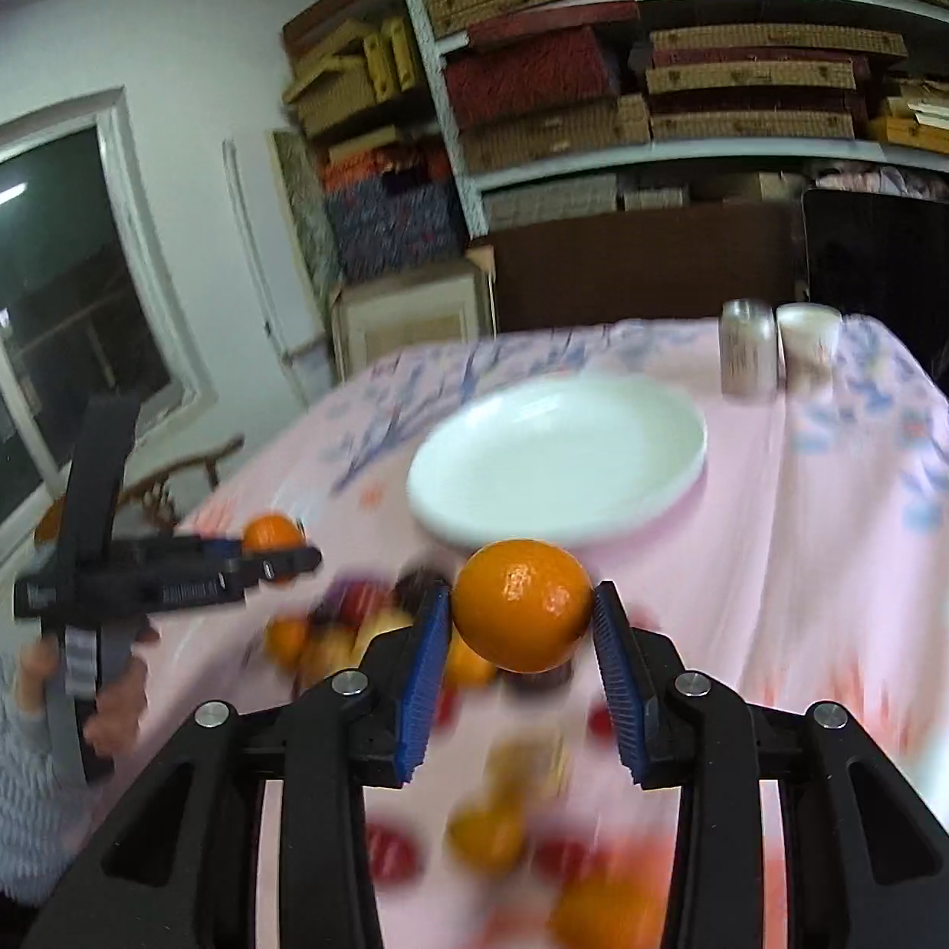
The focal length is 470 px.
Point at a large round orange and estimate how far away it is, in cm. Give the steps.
Pixel: (522, 597)
Opposite edges: (460, 573), (583, 634)
Size in pixels = √((583 - 460)² + (634 - 573)²) = 137 px
Actual size ≈ 3.3 cm
Distance from the camera = focal length · actual size / size in pixels = 470 · 3.3 / 137 = 11.3 cm
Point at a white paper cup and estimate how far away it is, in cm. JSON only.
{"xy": [808, 327], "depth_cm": 38.3}
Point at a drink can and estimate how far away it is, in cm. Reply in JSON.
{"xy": [748, 324], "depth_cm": 41.2}
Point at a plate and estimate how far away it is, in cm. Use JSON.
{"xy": [569, 462], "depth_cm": 41.9}
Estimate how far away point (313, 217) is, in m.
1.411
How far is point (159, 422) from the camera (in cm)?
111.2
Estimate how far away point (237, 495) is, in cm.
50.7
